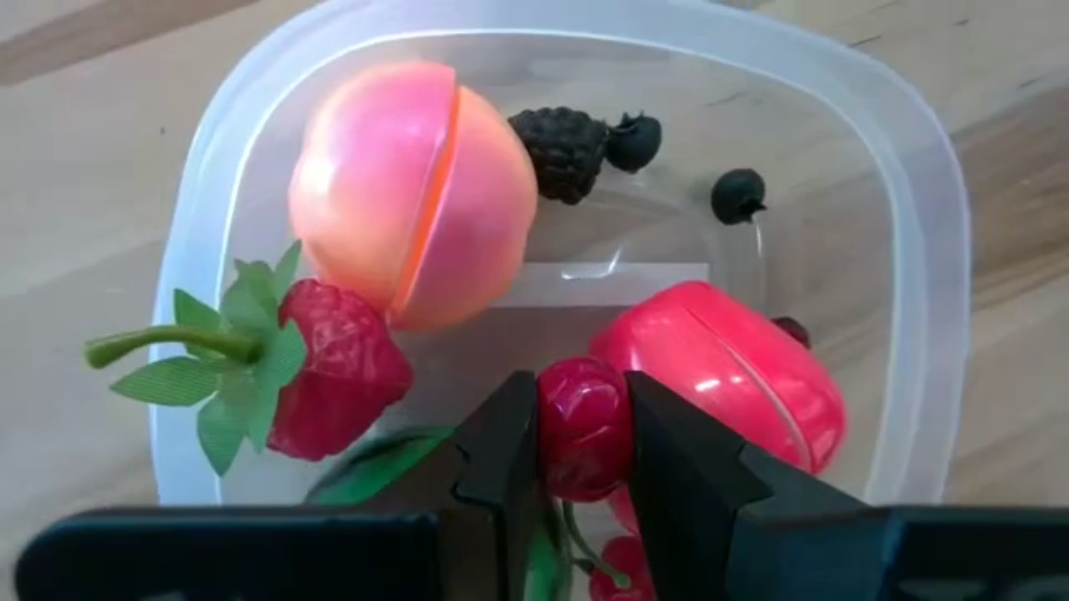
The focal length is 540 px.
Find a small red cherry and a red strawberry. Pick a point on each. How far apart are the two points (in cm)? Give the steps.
Small red cherry: at (585, 406), depth ≈ 9.1 cm
Red strawberry: at (354, 378), depth ≈ 9.7 cm
Gap in the image plane ≈ 4.1 cm
Depth gap = 9.7 - 9.1 = 0.6 cm
Total distance = √(gap in the image plane² + depth gap²) = √(4.1² + 0.6²) = 4.1 cm
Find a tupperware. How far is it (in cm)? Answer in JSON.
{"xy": [777, 102], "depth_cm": 16.4}
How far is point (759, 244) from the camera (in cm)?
16.6
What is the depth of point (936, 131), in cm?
17.4
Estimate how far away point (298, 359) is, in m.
0.089
